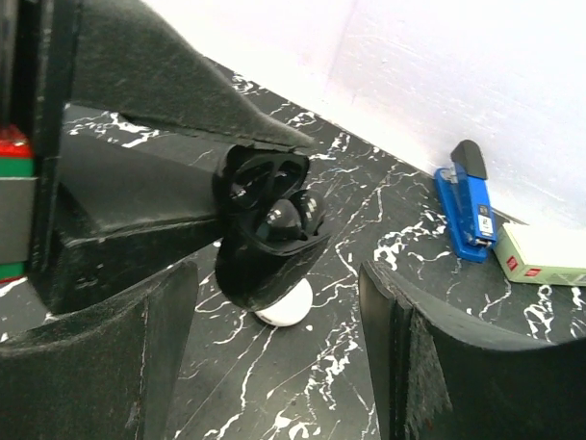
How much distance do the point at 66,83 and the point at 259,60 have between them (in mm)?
549

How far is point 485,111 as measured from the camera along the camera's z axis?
1.485 ft

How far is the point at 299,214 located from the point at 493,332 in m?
0.067

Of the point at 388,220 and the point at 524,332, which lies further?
the point at 388,220

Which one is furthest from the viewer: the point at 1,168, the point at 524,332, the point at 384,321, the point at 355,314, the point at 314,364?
the point at 524,332

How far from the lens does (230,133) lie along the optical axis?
98 mm

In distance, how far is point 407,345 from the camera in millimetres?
90

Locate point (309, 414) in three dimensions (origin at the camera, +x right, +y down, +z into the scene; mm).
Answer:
(11, 133, 256)

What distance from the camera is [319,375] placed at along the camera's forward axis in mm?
276

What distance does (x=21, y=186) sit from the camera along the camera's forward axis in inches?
2.73

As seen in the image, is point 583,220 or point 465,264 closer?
point 465,264

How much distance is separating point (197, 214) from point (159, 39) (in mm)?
48

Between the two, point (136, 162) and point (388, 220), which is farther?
point (388, 220)

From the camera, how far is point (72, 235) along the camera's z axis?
8.3cm

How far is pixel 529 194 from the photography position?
479 mm

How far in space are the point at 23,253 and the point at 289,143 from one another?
0.074 metres

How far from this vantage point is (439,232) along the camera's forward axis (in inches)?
16.45

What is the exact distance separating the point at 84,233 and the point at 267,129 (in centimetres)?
5.4

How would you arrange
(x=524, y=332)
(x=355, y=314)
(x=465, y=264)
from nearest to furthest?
(x=355, y=314) < (x=524, y=332) < (x=465, y=264)

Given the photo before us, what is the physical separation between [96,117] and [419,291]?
42.5cm

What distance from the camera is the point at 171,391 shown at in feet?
0.388

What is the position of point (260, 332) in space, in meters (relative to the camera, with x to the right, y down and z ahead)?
(-0.025, 0.086, 0.289)

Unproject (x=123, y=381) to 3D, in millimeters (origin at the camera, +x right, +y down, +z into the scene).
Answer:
(-37, 36, 83)
